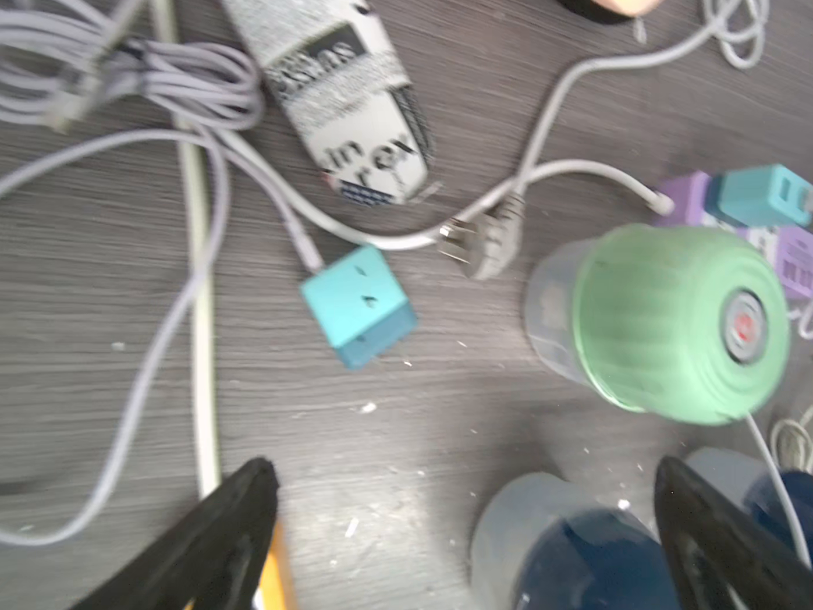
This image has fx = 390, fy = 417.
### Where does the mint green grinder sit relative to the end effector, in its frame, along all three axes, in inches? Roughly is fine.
3 in to the right, 0 in up and 3 in forward in the hand's frame.

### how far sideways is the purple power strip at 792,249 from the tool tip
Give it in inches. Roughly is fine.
From here, 11 in to the right.

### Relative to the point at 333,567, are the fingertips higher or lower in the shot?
In the shot, the fingertips appear higher than the point at 333,567.

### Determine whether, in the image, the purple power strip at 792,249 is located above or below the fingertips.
The purple power strip at 792,249 appears above the fingertips in the image.

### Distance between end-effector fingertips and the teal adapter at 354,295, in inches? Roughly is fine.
4 in.

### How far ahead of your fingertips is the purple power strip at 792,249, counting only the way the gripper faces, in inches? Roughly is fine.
I'd say 9 in.

